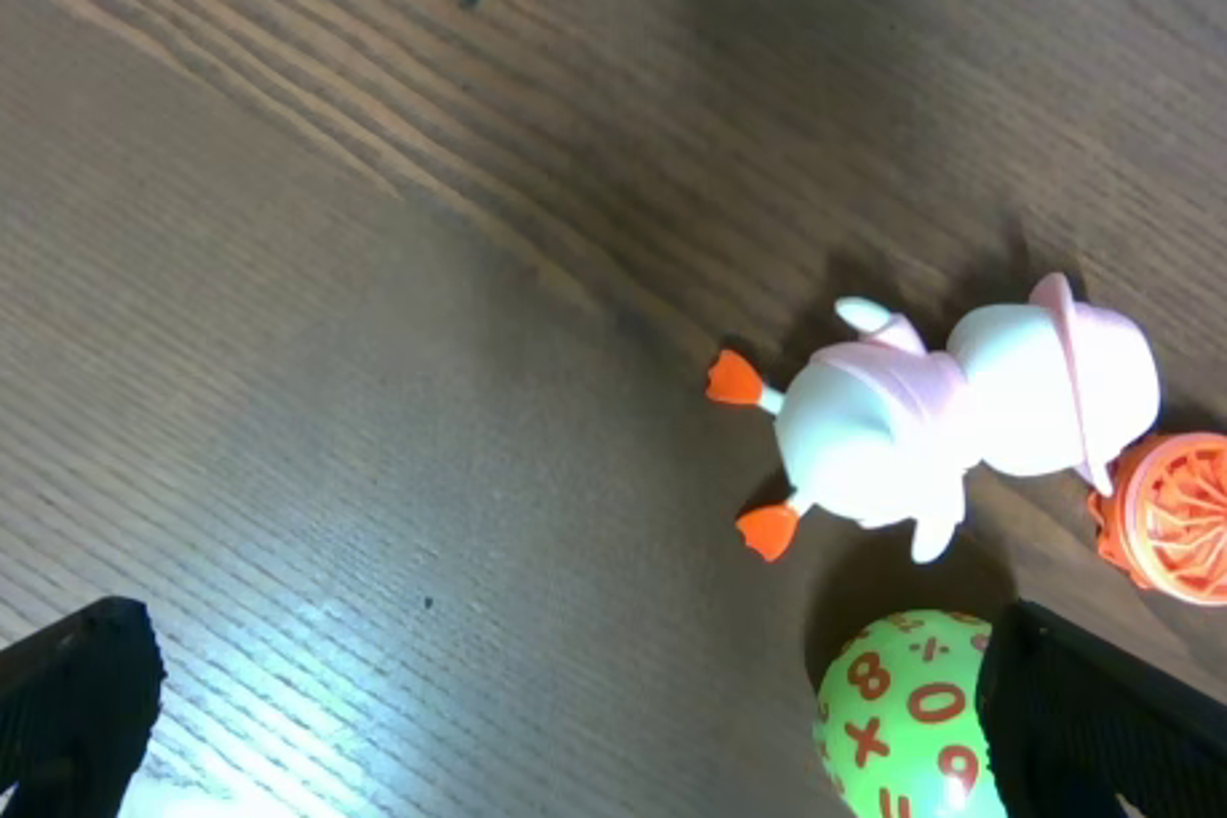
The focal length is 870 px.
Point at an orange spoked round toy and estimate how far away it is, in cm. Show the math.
Pixel: (1193, 517)
Edges: (1189, 434), (1189, 600)
Apparent size = 600 - 434 = 166 px
Physical size ~ 5.0 cm
Depth = focal length * physical size / apparent size = 870 * 5.0 / 166 = 26.2 cm
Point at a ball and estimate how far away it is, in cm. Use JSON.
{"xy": [902, 739], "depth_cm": 21.7}
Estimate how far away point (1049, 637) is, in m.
0.084
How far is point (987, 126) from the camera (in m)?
0.294
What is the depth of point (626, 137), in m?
0.284
